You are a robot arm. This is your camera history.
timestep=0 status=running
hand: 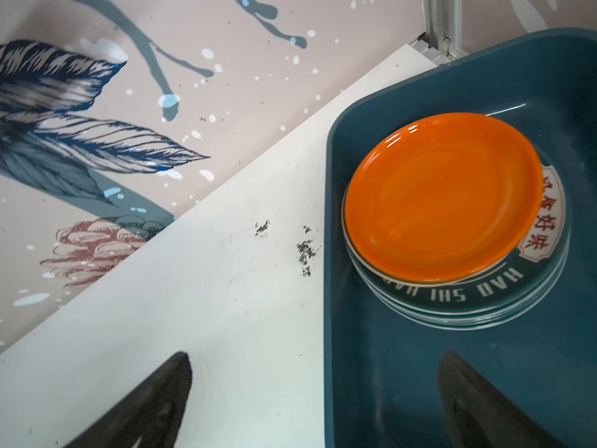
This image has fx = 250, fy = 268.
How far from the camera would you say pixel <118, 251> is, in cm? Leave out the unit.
55
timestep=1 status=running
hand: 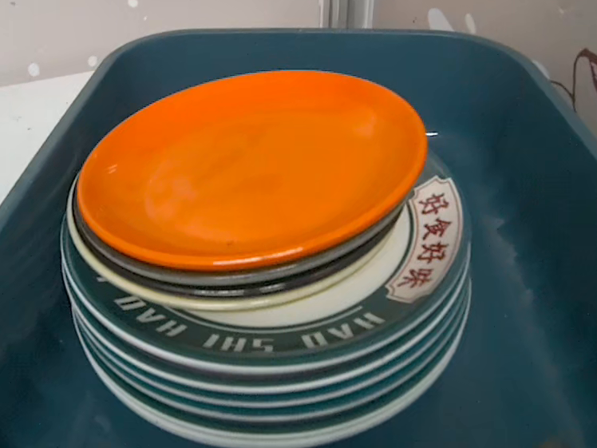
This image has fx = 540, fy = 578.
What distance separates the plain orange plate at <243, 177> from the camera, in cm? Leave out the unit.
24
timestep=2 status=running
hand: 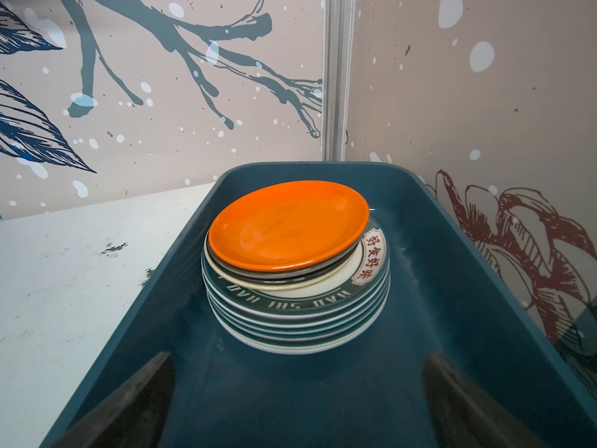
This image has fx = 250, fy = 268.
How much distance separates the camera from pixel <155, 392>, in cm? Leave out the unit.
8
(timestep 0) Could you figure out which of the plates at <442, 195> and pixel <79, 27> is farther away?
pixel <79, 27>
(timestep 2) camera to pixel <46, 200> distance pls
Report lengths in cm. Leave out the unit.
41
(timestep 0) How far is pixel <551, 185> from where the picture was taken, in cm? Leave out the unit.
18
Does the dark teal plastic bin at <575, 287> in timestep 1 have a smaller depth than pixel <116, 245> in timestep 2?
yep
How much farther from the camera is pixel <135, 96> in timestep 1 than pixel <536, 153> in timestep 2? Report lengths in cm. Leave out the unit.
11
